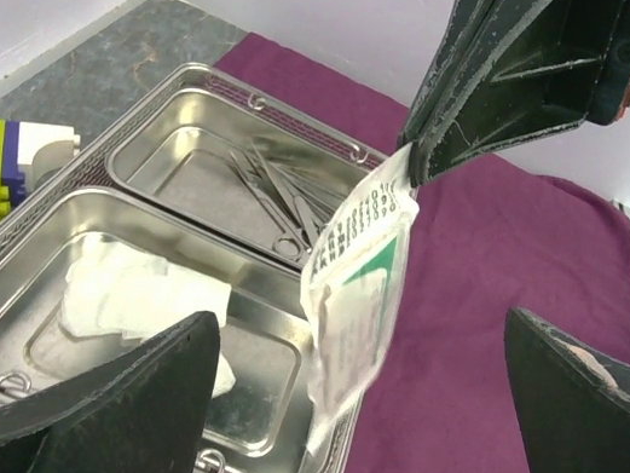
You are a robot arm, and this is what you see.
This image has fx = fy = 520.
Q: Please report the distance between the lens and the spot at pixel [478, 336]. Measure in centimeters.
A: 49.4 cm
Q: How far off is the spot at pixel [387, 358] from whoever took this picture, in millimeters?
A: 446 mm
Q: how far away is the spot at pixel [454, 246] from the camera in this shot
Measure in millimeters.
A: 571 mm
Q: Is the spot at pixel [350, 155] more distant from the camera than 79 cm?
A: nope
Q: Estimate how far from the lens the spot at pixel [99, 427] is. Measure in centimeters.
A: 8.4 cm
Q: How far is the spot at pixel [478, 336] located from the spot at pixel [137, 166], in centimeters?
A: 35.1 cm
